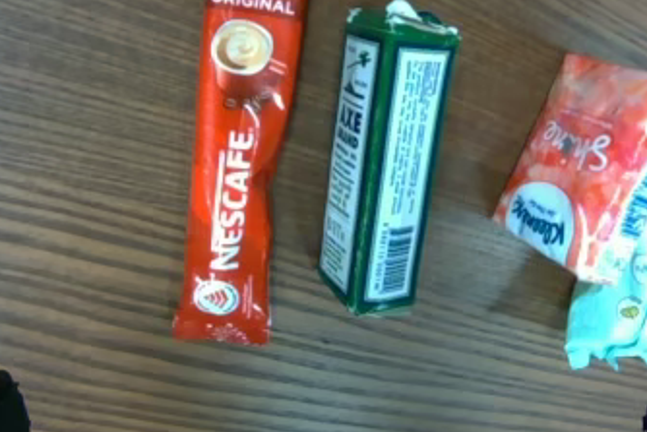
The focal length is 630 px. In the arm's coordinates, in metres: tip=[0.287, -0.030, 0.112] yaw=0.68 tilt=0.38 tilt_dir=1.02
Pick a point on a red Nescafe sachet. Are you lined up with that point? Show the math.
Red Nescafe sachet: at (246, 123)
Spot straight below the gripper: (208, 175)
Gap right in the picture ≈ 0.013 m
Gap up in the picture ≈ 0.016 m
Picture right, in the arm's axes = (cos(yaw), sin(yaw)) = (cos(0.68), sin(0.68)) = (0.778, 0.629)
Picture up, in the arm's axes = (-sin(yaw), cos(yaw)) = (-0.629, 0.778)
Move = gap right * picture right + gap up * picture up = 0.013 * (0.778, 0.629) + 0.016 * (-0.629, 0.778) = (0.000, 0.021) m
Goal = tip + move = (0.287, -0.030) + (0.000, 0.021) = (0.287, -0.009) m
Length of the move = sqrt(0.000^2 + 0.021^2) = 0.021 m
Lined up (within 0.02 m)? 0.021 >= 0.02, so no
